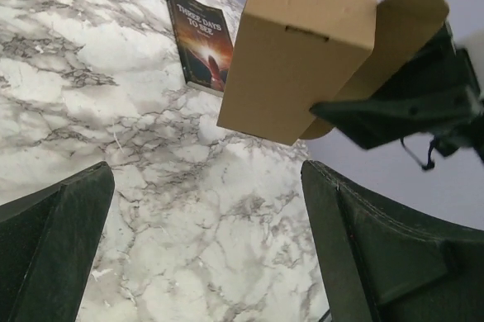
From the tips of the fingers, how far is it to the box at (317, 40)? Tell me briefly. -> The box at (317, 40) lies roughly 5.0 in from the fingertips.
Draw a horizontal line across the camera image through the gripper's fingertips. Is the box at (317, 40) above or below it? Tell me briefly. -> The box at (317, 40) appears above the gripper's fingertips in the camera image.
